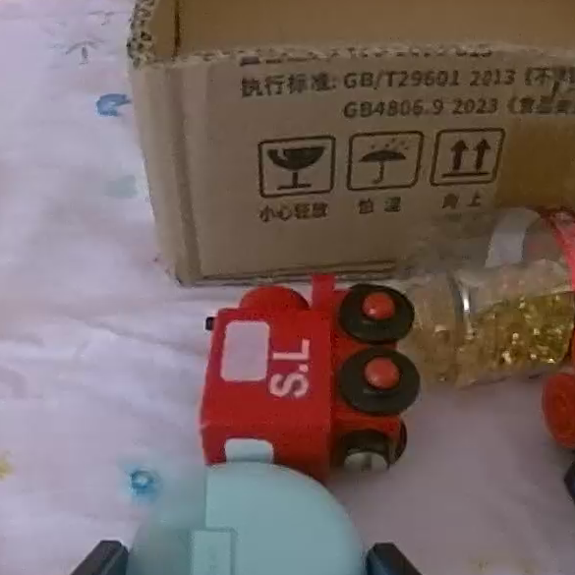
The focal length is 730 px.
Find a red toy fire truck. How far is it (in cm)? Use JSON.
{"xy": [304, 387], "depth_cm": 16.2}
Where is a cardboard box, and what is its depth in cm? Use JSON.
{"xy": [358, 59], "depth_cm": 16.1}
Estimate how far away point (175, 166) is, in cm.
18.2
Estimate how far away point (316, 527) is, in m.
0.137
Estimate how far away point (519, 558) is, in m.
0.165
